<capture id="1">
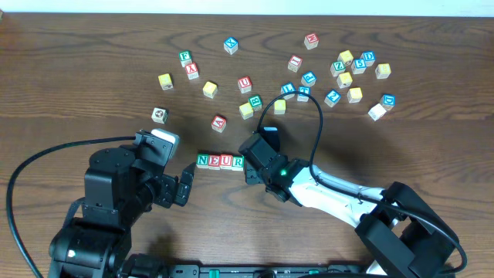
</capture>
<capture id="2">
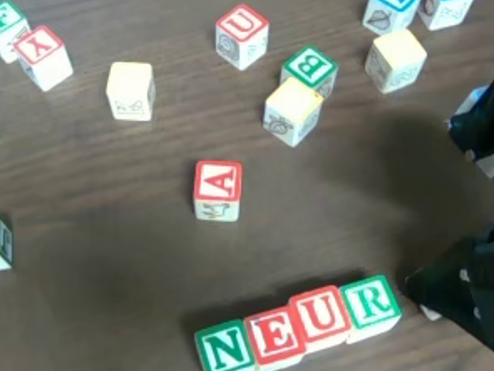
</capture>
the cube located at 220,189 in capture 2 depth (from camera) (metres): 0.356
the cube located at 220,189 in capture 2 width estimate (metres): 0.031
